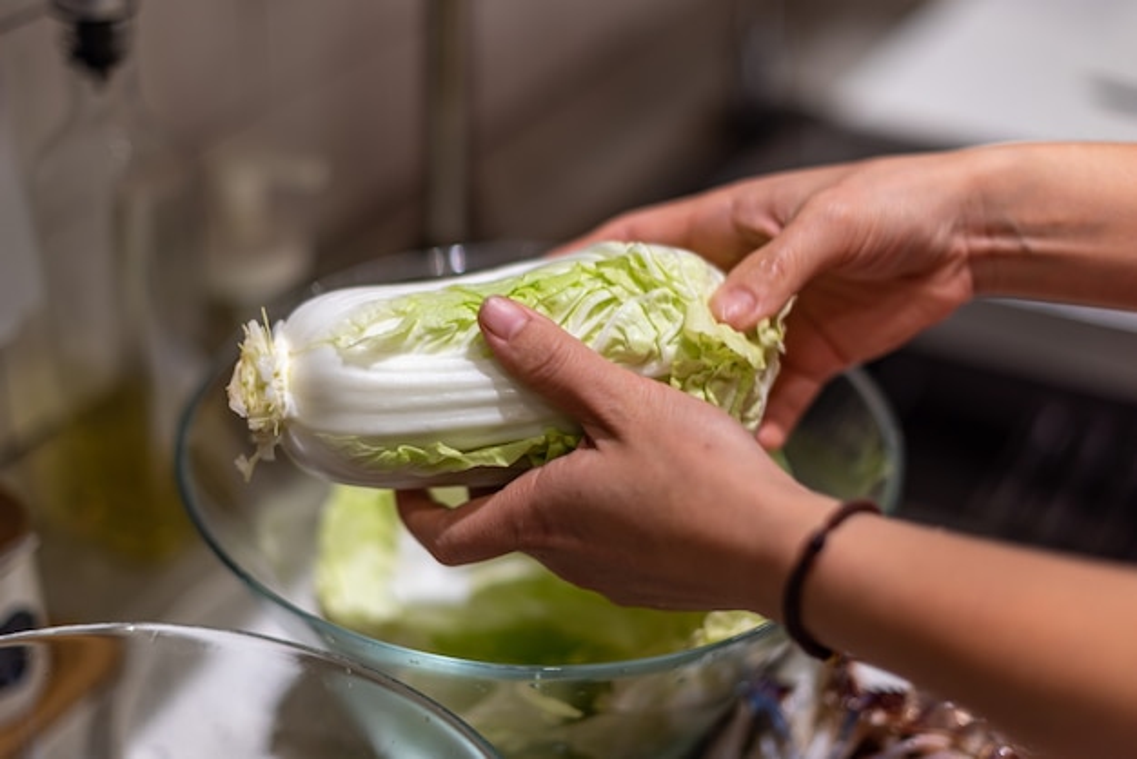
- The glass bowl rim at 474,665 is how far from the camera? (in mm)
- roughly 799mm
- Which one's further back, point 98,416 or the black elastic bracelet?
- point 98,416
- Of point 329,409 and point 415,580, which has the smaller depth?
- point 329,409
- From where this photo was taken, how far away is point 640,349? (in mm)
- roughly 827mm
- dist point 640,349 to the black elastic bracelet at 805,569? (in mm)
- roughly 152mm
